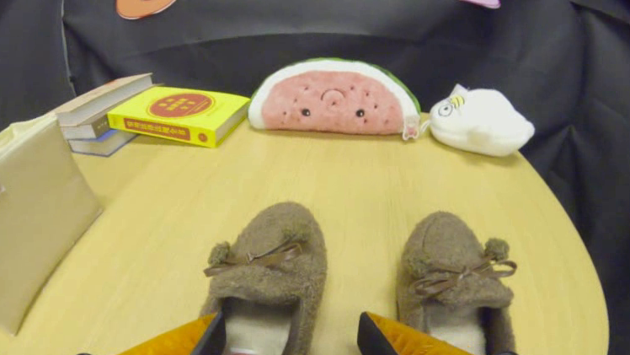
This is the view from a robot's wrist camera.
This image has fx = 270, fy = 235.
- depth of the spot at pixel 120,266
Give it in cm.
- 23.2 cm
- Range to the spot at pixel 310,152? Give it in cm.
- 45.3 cm
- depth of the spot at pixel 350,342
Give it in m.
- 0.182 m
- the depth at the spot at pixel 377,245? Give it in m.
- 0.279 m
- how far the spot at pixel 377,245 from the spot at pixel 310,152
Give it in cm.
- 23.1 cm
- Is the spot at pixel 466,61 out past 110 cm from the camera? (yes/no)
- no
